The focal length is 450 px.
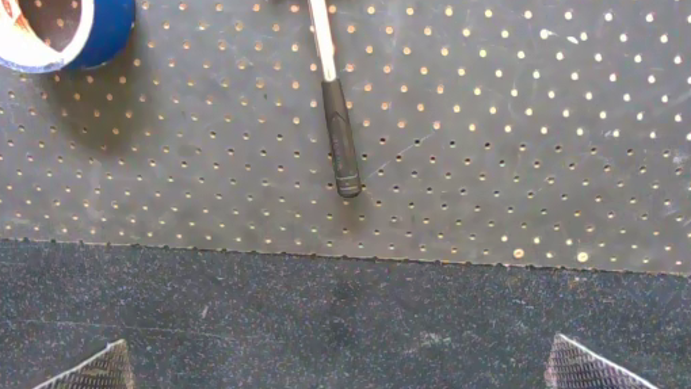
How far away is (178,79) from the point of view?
320 mm

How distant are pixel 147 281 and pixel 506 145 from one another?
11.46 inches

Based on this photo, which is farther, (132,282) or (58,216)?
(58,216)

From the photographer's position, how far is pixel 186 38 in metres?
0.308

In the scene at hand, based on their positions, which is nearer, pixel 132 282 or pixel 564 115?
pixel 564 115

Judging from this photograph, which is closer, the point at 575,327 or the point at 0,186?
the point at 575,327

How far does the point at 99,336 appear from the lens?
0.962ft

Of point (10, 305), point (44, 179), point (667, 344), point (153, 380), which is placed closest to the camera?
point (153, 380)

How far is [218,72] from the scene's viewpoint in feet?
1.036

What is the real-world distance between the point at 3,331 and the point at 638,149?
1.512 ft

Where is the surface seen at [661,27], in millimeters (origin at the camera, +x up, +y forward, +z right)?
(105, 283, 199)

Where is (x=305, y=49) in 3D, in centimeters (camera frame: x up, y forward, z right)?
(9.8, 30.4, -2.7)

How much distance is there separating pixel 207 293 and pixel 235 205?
73 millimetres

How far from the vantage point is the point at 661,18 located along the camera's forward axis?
0.919 ft

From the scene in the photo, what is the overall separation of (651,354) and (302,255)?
257mm

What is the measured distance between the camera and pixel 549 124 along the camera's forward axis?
12.32 inches

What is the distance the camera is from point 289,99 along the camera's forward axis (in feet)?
1.051

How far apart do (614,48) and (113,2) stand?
32.0 centimetres

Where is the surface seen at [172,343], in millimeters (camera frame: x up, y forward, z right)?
(-99, 290, -115)

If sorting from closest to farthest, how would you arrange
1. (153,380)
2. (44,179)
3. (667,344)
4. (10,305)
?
(153,380) < (667,344) < (10,305) < (44,179)

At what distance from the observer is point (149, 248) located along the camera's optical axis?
380mm

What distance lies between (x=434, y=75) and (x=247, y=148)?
5.77 inches

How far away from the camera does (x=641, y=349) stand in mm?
289
